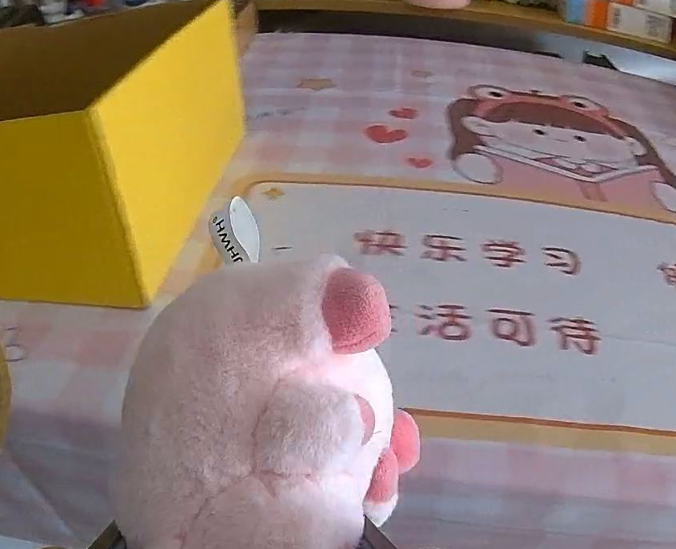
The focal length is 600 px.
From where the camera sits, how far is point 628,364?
284 millimetres

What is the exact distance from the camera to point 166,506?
0.333ft

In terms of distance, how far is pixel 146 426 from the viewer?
0.110 meters

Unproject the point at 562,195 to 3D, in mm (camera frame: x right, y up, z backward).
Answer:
(160, 60, -406)

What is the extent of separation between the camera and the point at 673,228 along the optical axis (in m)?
0.385

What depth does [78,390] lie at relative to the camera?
0.869ft

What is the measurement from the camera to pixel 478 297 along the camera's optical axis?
1.046 ft

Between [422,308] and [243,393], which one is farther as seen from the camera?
[422,308]

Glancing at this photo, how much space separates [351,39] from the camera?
67.3 centimetres

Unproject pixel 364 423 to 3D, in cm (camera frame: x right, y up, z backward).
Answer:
(0.5, -2.9, -11.5)

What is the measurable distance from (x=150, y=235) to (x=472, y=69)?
16.92 inches

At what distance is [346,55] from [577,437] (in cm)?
49.4

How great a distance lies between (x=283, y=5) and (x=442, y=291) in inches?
20.80

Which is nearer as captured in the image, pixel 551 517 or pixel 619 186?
pixel 551 517

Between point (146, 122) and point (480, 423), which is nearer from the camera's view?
point (480, 423)

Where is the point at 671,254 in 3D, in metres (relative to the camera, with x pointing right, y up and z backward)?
(0.224, 0.022, -0.359)

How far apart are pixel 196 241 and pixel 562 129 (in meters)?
0.334

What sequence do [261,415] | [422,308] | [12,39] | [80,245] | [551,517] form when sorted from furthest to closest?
[12,39], [422,308], [80,245], [551,517], [261,415]

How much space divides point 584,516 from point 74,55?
0.462m

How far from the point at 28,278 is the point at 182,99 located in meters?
0.135

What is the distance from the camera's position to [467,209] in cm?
38.5

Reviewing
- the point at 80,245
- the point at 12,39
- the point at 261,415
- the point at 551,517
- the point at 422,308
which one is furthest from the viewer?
the point at 12,39

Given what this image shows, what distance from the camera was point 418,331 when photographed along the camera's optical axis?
29.8 centimetres
